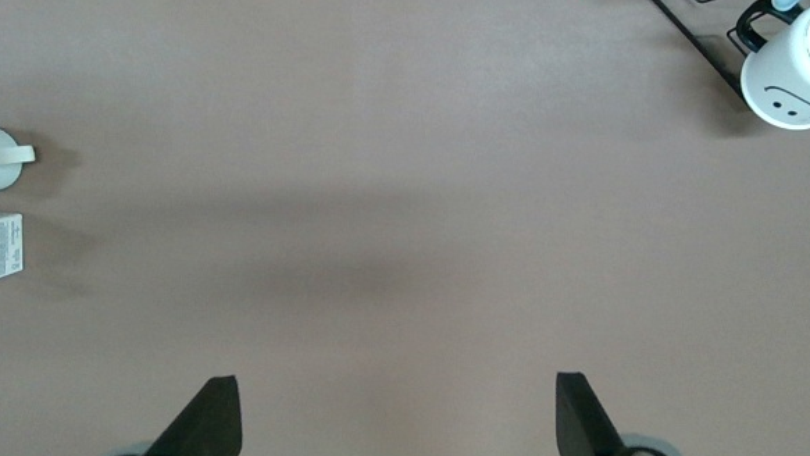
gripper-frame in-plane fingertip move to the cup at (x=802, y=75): right 318 millimetres, up 120 millimetres
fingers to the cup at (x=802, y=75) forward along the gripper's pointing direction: 289 millimetres
